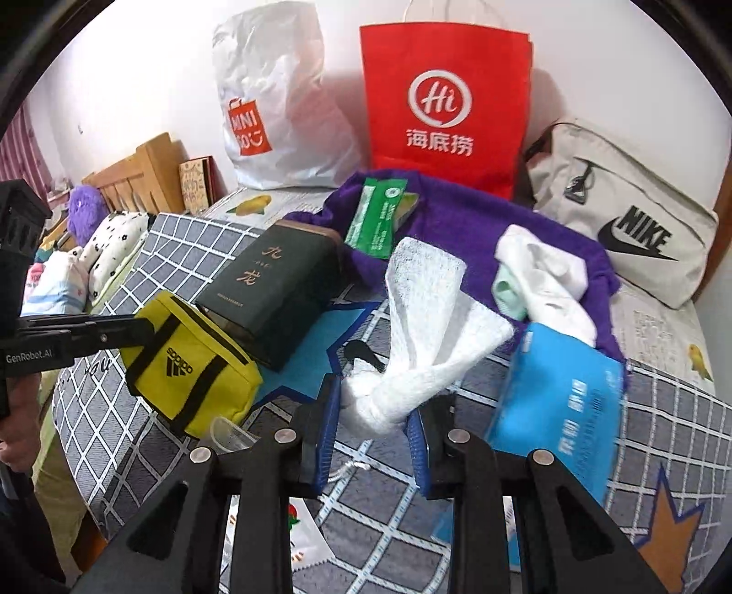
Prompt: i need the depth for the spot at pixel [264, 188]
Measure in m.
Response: 0.446 metres

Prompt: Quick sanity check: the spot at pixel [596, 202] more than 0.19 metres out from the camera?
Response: yes

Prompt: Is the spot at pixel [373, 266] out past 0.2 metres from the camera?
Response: yes

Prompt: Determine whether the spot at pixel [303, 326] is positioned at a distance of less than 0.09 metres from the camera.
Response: no

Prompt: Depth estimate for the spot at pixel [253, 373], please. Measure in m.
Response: 0.169 metres

